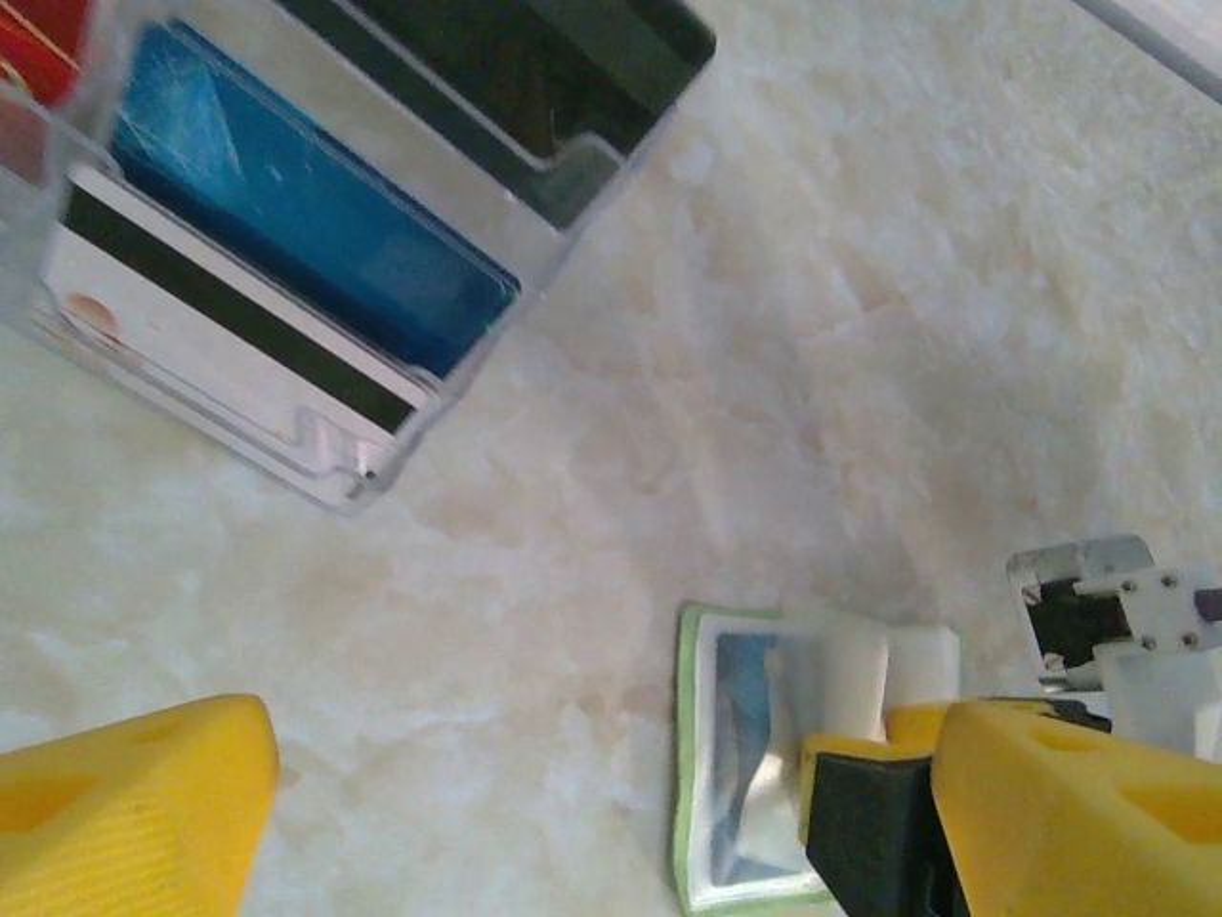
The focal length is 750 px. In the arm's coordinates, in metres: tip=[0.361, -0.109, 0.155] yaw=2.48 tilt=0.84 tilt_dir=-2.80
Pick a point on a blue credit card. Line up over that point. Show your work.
Blue credit card: pixel (210, 142)
Going straight down, the gripper lands at: (347, 679)
Error right in the image: about -0.052 m
Error up in the image: about 0.112 m
Image right, in the arm's axes = (cos(yaw), sin(yaw)) = (cos(2.48), sin(2.48)) = (-0.789, 0.614)
Image up, in the arm's axes = (-sin(yaw), cos(yaw)) = (-0.614, -0.789)
Move = error right * image right + error up * image up = -0.052 * (-0.789, 0.614) + 0.112 * (-0.614, -0.789) = (-0.028, -0.120) m
Goal = tip + move = (0.361, -0.109) + (-0.028, -0.120) = (0.333, -0.229) m
Distance to move = sqrt((-0.028)^2 + (-0.120)^2) = 0.123 m
Already lined up (within 0.02 m)? 0.123 >= 0.02, so no
